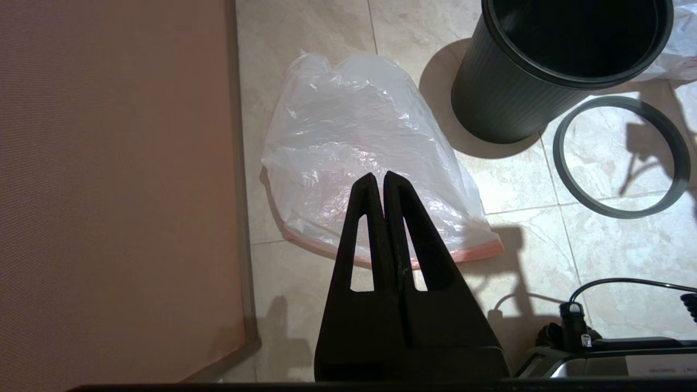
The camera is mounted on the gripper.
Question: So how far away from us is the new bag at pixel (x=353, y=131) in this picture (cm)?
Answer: 55.9 centimeters

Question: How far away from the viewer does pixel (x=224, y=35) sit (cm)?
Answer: 69.0 centimeters

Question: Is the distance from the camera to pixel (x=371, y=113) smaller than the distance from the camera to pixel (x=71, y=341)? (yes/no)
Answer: no

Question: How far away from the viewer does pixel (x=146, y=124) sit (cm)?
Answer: 37.4 centimeters

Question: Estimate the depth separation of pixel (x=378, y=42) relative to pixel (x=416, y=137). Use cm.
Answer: 22.5 centimeters

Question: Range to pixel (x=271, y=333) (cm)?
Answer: 63.9 centimeters

